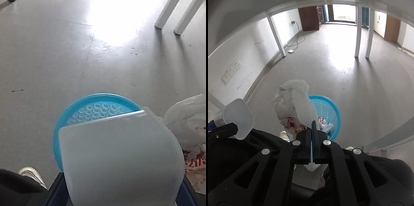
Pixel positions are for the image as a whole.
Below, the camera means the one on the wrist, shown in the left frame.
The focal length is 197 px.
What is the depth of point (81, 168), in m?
0.10
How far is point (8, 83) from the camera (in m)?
0.71
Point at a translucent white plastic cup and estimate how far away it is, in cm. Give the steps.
Position in the image: (122, 173)
Endpoints: (65, 180), (182, 154)
Size in the image = √((182 - 65)² + (180 - 154)²) = 120 px
Physical size ≈ 6.3 cm
Depth = focal length · physical size / size in the image = 197 · 6.3 / 120 = 10.3 cm
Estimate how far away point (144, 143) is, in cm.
10.7
